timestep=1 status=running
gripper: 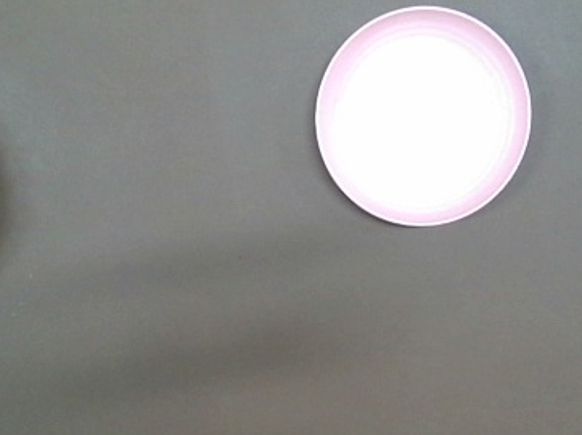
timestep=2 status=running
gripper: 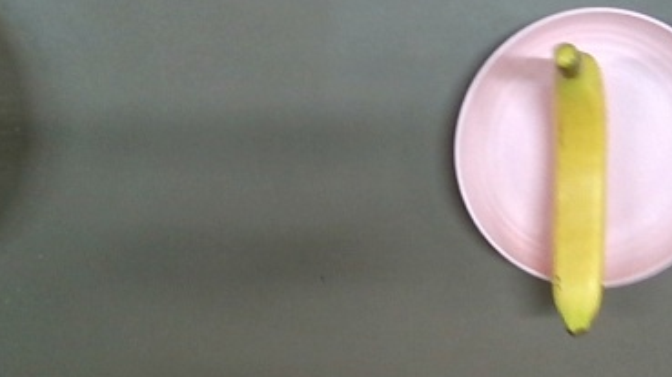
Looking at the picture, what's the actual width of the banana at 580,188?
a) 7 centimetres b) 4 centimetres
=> b
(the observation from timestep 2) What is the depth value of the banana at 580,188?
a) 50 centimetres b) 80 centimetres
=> a
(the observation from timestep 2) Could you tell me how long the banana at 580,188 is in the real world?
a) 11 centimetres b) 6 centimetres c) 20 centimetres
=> c
